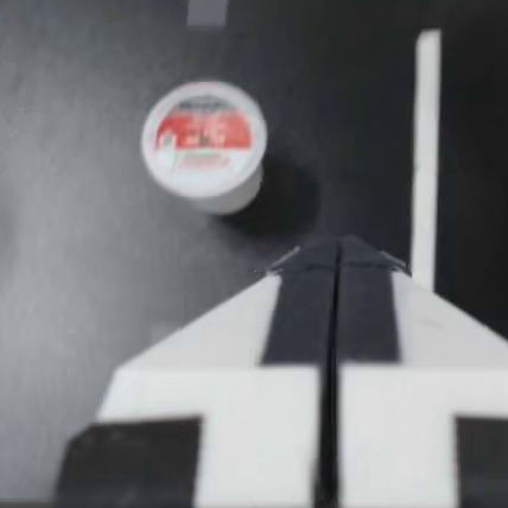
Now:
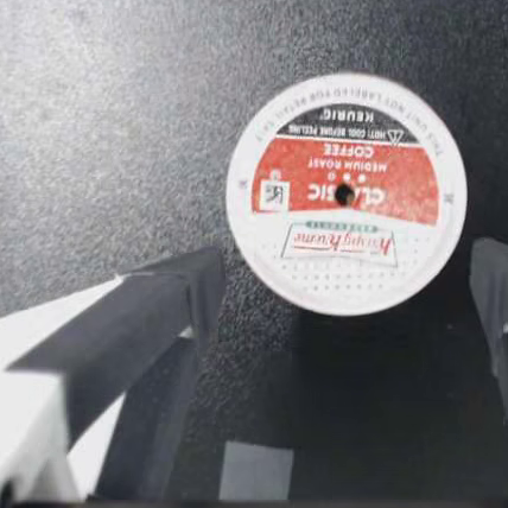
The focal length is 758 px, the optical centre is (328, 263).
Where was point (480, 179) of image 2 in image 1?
[294, 160]
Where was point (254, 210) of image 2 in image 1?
[157, 152]
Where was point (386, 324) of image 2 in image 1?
[246, 245]
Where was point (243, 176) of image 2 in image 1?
[150, 137]
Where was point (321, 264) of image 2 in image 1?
[192, 174]
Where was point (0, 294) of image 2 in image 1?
[13, 249]
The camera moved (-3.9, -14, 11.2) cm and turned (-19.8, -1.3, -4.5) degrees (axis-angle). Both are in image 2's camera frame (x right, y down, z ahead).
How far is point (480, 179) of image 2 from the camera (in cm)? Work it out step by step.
Match in image 1: (294, 160)
Lens distortion: small
Without the rotation = (294, 160) rotated by (19.8, 1.3, 4.5) degrees = (329, -134)
Shift in y = -134 - 179 = -313 px
Pixels from centre = -134 - 263 = -397 px
Depth = (focal length * move down - pixels from centre * move ahead) / shift = (758 * (-14) - (-397) * 11.2) / (-313) = (-10612 - (-4446.4)) / (-313) = -6165.6 / (-313) = 19.7 cm
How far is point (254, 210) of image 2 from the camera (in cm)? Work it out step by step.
Match in image 1: (157, 152)
Lens distortion: small
Without the rotation = (157, 152) rotated by (19.8, 1.3, 4.5) degrees = (176, -156)
Shift in y = -156 - 210 = -366 px
Pixels from centre = -156 - 263 = -419 px
Depth = (focal length * move down - pixels from centre * move ahead) / shift = (758 * (-14) - (-419) * 11.2) / (-366) = (-10612 - (-4692.8)) / (-366) = -5919.2 / (-366) = 16.2 cm
